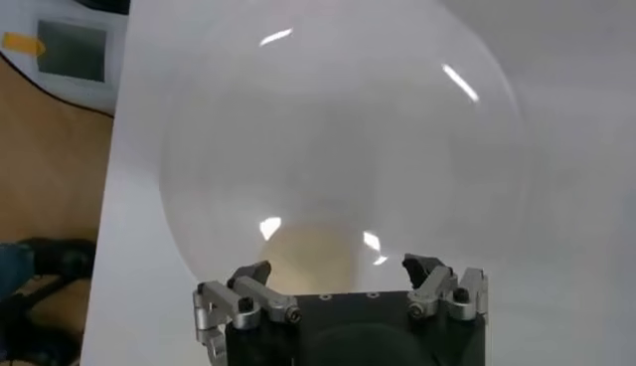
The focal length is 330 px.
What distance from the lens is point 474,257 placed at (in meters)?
0.31

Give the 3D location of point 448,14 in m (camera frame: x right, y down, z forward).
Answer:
(0.111, -0.151, 0.281)

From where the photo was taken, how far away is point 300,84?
294 mm

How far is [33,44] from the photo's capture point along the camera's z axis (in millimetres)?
751

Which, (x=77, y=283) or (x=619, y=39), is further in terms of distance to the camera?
(x=77, y=283)

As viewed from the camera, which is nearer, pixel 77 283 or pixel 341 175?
pixel 341 175

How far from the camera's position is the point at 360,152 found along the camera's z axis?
0.30 metres

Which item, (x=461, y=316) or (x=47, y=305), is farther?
(x=47, y=305)

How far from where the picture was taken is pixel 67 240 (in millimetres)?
999

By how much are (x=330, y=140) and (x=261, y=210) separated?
0.09 meters

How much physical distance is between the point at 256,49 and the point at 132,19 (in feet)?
0.38

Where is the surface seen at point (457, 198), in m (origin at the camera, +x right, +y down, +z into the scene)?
(0.128, 0.009, 0.304)

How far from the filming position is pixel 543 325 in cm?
31.4

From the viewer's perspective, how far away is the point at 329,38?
289mm

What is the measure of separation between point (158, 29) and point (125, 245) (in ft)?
0.65

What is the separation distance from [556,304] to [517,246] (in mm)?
71

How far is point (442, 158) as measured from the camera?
0.991 feet
